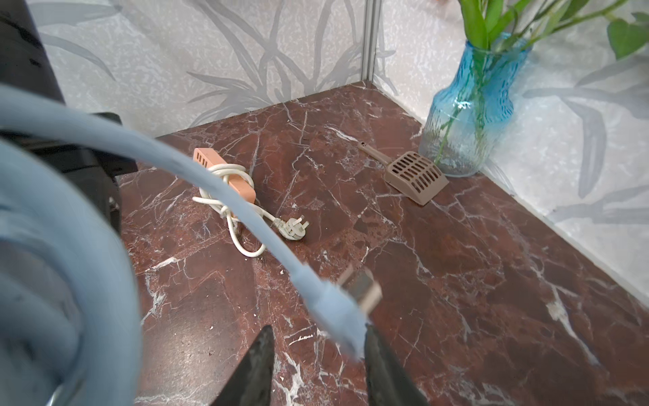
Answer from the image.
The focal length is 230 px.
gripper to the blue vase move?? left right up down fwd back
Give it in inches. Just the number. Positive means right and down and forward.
[9.8, -2.0, 13.2]
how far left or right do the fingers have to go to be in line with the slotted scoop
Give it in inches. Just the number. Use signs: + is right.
6.9
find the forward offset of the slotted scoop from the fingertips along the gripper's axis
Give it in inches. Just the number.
13.2
